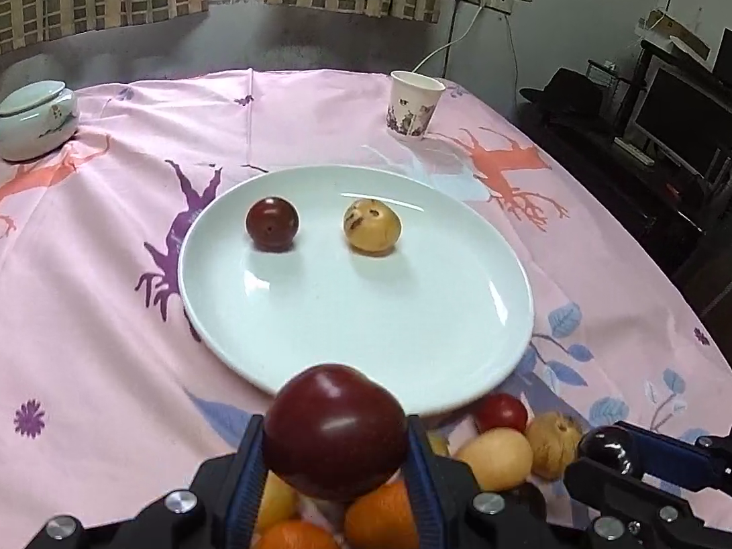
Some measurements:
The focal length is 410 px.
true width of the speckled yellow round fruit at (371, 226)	4.6 centimeters
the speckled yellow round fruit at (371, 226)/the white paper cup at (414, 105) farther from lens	The white paper cup
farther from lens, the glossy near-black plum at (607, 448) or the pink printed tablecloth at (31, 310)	The pink printed tablecloth
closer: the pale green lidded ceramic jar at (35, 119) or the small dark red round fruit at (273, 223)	The small dark red round fruit
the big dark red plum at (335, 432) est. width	3.8 centimeters
